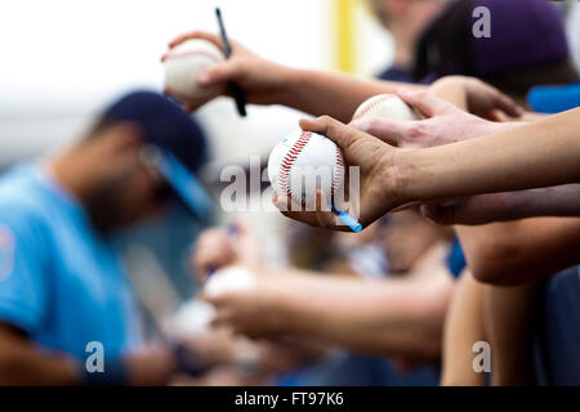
- How far does the camera sit from the white baseball at <306, 166> in centimeters? Return JSON.
- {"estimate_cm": 118}
- Planning a pinch grasp on the white baseball at <306, 166>: how wide is it in centimeters? Return JSON.
- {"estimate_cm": 7}
- how long the navy blue baseball cap at <169, 143> is in centimeters? Return JSON.
- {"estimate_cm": 26}
